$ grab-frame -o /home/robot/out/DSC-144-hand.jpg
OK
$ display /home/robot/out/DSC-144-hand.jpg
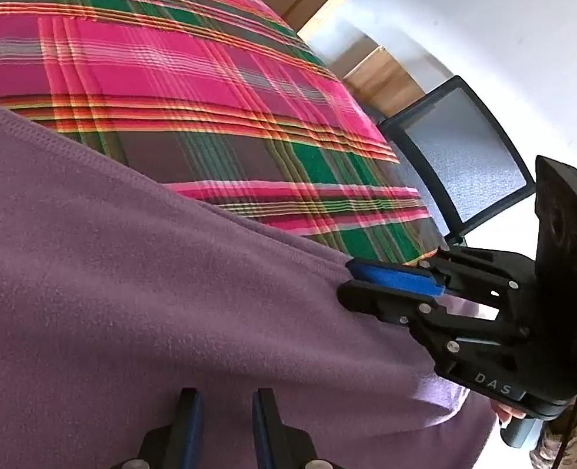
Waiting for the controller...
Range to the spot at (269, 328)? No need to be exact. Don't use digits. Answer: one hundred forty-two millimetres
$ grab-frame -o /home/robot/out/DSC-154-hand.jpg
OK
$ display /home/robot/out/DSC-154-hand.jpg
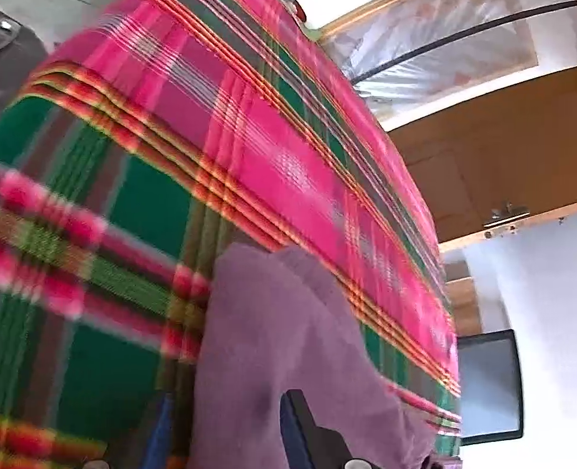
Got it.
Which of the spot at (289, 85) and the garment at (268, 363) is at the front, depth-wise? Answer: the garment at (268, 363)
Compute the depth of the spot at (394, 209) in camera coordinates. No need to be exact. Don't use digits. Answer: five hundred five millimetres
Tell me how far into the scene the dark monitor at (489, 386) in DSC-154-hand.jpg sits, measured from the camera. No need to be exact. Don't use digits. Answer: one thousand one hundred sixty-seven millimetres
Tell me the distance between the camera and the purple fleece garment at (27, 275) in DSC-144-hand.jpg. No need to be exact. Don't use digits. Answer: eighty-five millimetres
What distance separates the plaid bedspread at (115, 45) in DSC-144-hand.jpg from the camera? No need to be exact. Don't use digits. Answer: two hundred six millimetres
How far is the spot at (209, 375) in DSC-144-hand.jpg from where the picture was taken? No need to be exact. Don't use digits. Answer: one hundred fourteen millimetres
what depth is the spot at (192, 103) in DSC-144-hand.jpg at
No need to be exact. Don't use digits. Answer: two hundred sixteen millimetres
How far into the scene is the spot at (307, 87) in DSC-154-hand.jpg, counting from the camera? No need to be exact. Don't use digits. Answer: three hundred seventy-four millimetres
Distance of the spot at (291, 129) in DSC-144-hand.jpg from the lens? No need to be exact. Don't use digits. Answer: two hundred eighty-two millimetres
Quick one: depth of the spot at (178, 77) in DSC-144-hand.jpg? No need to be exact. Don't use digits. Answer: two hundred twenty-six millimetres
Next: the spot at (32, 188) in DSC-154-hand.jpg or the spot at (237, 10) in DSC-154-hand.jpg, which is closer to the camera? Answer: the spot at (32, 188) in DSC-154-hand.jpg
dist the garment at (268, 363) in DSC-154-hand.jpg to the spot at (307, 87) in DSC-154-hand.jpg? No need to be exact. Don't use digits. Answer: three hundred twenty-nine millimetres
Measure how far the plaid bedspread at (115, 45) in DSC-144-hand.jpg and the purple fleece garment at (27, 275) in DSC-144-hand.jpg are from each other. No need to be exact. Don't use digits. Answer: one hundred ninety-three millimetres
